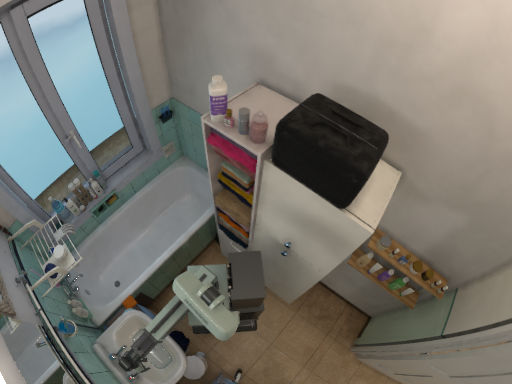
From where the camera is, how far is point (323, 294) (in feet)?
7.737

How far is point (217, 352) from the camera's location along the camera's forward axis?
6.532ft

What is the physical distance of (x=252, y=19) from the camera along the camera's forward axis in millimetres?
975

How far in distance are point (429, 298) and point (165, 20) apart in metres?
2.607

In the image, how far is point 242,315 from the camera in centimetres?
156.3

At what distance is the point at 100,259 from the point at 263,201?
6.123 feet

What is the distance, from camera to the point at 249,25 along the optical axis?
39.76 inches

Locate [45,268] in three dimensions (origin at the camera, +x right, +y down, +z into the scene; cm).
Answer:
(-130.6, 47.4, 113.7)

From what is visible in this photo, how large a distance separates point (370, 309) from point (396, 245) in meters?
1.161

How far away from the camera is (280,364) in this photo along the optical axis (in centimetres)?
195.8

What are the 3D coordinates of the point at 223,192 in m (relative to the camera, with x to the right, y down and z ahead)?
(-0.204, 0.003, 1.576)

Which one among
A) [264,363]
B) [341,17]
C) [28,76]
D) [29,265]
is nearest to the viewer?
[341,17]

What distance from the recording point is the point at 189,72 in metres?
1.545

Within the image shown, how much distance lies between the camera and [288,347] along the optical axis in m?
2.053

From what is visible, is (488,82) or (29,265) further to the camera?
(29,265)

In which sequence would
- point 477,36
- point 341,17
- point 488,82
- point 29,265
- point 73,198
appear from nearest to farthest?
point 477,36
point 488,82
point 341,17
point 29,265
point 73,198

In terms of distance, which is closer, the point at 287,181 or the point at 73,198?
the point at 287,181

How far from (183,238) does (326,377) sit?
187.0 cm

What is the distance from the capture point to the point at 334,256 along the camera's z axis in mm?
1114

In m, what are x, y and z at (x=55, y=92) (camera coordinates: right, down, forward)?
(-1.217, -0.604, 1.113)

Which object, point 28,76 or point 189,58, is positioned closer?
point 28,76

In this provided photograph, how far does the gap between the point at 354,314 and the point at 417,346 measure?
3.786 feet

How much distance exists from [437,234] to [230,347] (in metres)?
1.947
